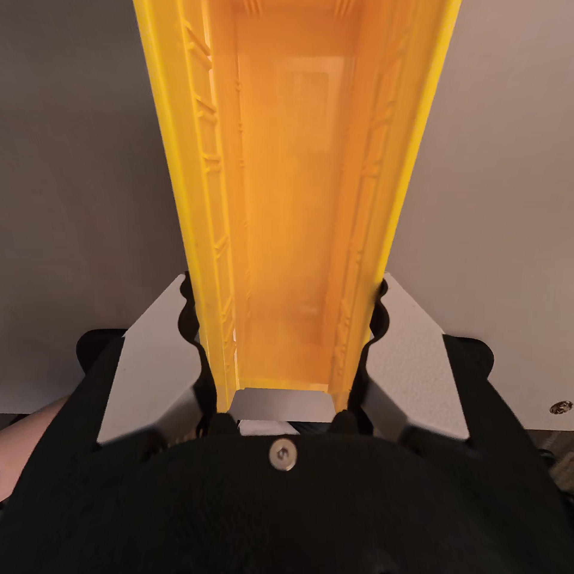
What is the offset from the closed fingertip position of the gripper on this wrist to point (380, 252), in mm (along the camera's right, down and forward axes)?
(48, -4, -33)

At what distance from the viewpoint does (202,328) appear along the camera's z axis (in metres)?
0.144

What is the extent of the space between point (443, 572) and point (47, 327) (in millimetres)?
506

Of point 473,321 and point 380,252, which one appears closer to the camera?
point 380,252

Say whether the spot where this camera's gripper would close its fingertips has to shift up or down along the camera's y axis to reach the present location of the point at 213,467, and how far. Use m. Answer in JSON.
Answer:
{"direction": "down", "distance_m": 0.049}

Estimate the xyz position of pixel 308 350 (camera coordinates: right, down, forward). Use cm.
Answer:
(2.2, 6.5, 24.6)

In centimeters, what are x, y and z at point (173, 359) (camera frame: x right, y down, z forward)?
(-3.6, 2.3, 7.6)

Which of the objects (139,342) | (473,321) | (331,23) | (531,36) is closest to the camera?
(139,342)

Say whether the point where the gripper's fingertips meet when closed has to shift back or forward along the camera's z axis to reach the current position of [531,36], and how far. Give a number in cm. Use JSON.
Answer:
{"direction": "forward", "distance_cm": 5.5}

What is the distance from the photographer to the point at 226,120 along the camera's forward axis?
5.82 inches

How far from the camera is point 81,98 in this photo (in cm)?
23.4

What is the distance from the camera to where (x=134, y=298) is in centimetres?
33.8

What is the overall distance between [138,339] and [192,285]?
0.159 feet

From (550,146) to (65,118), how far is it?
49.1cm

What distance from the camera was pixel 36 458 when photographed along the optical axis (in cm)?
5.3

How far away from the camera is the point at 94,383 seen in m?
0.069

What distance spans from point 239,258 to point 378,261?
113 mm

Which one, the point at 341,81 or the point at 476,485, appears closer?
the point at 476,485

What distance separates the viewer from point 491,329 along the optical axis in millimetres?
350

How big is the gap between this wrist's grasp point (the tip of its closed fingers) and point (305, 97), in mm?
125

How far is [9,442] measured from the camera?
0.238 metres

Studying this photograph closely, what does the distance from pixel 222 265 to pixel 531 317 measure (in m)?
0.430

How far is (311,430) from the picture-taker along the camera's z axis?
1.800ft

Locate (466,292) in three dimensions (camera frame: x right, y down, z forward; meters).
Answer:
(0.241, 0.007, 0.324)

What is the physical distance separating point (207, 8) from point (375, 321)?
0.544 feet

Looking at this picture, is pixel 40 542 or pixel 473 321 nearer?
pixel 40 542

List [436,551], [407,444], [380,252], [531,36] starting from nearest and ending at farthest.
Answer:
1. [436,551]
2. [407,444]
3. [380,252]
4. [531,36]
